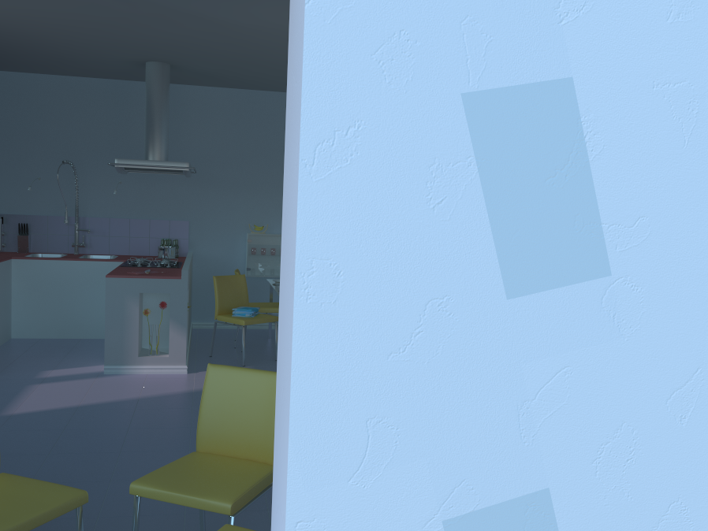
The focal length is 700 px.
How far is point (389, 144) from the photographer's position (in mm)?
1026

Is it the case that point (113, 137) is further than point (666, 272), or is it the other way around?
point (113, 137)

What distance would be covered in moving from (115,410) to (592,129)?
3.92m

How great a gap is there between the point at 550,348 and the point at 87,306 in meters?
6.07

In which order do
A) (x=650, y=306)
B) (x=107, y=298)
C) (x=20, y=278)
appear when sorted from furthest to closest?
(x=20, y=278), (x=107, y=298), (x=650, y=306)

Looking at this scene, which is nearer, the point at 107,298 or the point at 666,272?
the point at 666,272

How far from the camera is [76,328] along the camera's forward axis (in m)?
6.49

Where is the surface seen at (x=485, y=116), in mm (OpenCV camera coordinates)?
(197, -225, 1053)

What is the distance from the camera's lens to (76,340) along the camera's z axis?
6411 mm

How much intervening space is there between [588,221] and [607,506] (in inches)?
18.5

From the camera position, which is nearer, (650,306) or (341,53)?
(341,53)

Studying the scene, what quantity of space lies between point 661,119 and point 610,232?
0.20 metres

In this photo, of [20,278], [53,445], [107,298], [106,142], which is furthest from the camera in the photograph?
[106,142]

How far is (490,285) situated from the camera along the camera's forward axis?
1079 mm

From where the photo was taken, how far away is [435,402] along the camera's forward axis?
3.54 ft

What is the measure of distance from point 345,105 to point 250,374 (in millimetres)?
1818

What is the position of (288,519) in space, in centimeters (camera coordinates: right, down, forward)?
(-10, 38, 105)

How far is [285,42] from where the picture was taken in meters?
5.04

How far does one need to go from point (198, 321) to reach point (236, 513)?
521cm

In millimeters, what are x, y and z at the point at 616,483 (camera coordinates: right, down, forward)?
(431, 359, 1156)

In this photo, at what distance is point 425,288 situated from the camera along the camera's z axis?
1058 mm

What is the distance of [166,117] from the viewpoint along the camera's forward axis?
6.05 metres

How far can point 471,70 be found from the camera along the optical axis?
3.42 feet
